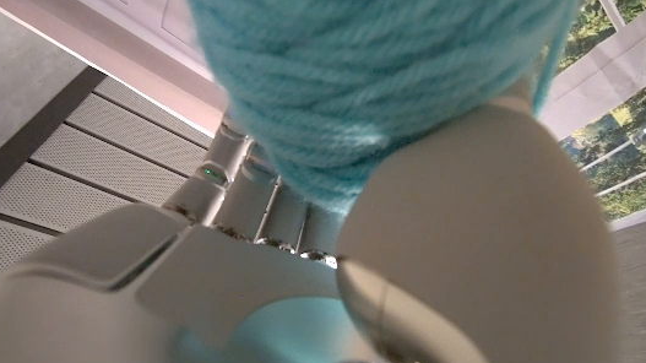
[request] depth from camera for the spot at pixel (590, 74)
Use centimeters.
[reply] 51.8
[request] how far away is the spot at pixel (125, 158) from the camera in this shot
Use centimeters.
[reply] 112.9
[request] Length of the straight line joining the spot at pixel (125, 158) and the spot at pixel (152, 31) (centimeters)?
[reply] 86.9
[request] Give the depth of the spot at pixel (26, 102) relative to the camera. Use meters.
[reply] 0.908
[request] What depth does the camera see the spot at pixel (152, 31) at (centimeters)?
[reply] 47.3
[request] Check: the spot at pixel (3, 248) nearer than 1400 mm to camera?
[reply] Yes
